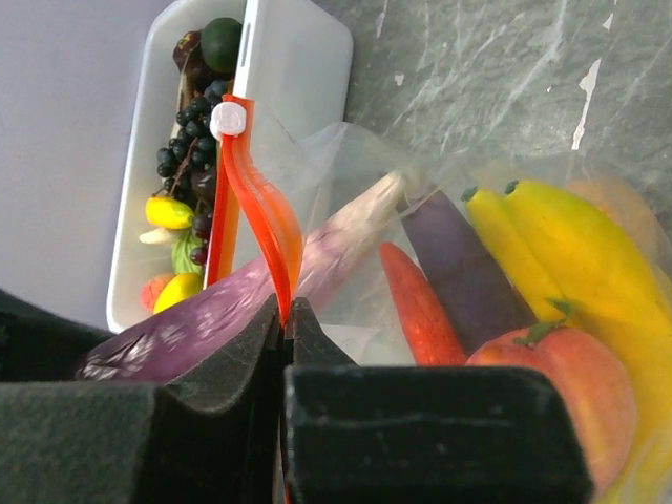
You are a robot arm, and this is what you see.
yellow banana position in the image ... <576, 242>
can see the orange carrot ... True
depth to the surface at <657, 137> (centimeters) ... 28
